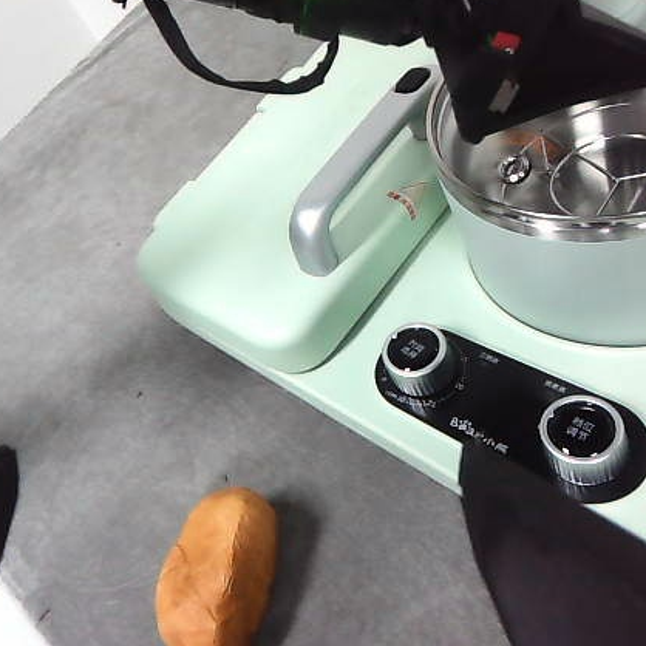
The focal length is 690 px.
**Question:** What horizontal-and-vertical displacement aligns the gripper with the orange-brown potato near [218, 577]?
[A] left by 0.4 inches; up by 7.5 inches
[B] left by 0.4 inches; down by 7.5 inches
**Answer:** B

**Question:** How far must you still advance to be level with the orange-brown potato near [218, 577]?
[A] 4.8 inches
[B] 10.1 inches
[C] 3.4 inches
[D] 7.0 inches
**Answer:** D

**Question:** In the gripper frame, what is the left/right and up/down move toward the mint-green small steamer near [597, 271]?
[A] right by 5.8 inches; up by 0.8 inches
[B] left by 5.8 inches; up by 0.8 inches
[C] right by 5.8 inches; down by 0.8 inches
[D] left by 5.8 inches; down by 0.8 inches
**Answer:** C

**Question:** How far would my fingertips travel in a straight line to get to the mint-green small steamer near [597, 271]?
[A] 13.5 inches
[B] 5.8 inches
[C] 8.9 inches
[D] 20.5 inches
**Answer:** C

